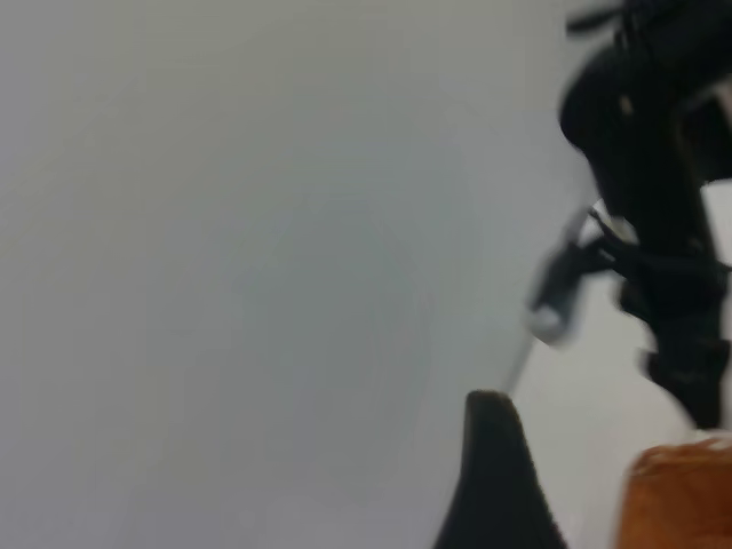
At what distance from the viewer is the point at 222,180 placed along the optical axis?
1.846 feet

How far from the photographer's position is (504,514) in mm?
87

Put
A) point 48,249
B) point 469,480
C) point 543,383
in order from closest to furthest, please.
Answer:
1. point 469,480
2. point 48,249
3. point 543,383

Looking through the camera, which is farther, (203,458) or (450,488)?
(450,488)

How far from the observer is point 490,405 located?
4.66 inches

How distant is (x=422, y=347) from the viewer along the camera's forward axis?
0.747 metres

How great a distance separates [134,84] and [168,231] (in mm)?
109

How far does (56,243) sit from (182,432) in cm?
17.7

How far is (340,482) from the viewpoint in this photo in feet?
2.228

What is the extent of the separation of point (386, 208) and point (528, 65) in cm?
28.9

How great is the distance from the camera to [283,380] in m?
0.620

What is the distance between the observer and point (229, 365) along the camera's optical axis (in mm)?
580

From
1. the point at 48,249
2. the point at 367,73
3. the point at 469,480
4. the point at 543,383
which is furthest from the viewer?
the point at 543,383

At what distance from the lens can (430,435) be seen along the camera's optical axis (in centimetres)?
76.7

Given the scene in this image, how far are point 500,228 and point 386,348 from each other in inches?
8.71

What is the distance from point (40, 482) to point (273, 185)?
285 mm

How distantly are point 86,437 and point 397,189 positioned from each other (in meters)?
0.363

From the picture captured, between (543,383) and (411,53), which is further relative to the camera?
(543,383)

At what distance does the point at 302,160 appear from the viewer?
0.616 m

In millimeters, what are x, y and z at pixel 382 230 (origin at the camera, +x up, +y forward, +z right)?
(52, 691, 9)

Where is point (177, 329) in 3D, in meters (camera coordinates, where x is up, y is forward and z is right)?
(-0.037, 0.547, -0.152)

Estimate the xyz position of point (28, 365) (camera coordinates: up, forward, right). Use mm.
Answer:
(-55, 472, -231)

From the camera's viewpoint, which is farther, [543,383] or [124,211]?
[543,383]
